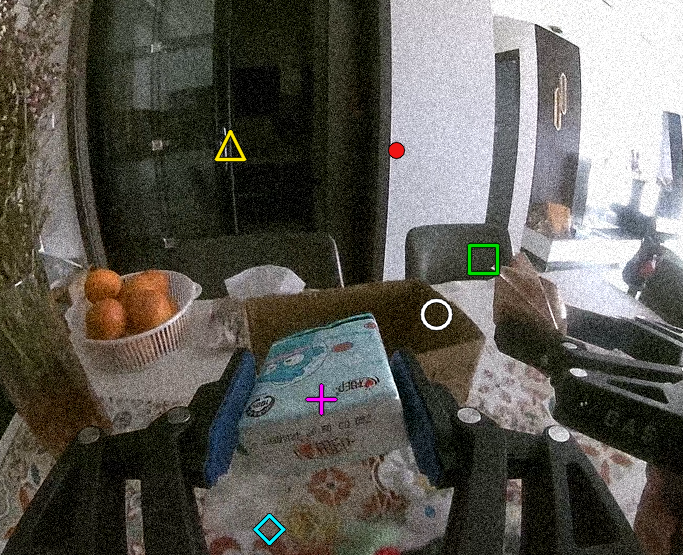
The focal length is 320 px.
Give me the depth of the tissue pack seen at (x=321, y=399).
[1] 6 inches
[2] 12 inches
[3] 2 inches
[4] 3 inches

4

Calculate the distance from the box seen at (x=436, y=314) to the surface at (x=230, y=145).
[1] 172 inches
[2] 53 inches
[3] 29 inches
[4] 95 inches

2

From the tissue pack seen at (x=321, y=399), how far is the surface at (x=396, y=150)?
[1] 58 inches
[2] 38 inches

1

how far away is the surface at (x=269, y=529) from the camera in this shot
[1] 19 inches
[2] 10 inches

2

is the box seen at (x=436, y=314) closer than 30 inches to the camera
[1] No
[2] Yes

2

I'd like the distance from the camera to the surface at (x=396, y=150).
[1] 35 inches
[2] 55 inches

2

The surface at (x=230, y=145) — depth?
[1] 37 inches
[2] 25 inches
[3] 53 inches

3

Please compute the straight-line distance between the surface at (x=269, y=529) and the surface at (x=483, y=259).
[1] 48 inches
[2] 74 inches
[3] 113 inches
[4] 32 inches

4

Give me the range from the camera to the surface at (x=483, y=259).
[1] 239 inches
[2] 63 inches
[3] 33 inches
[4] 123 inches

3

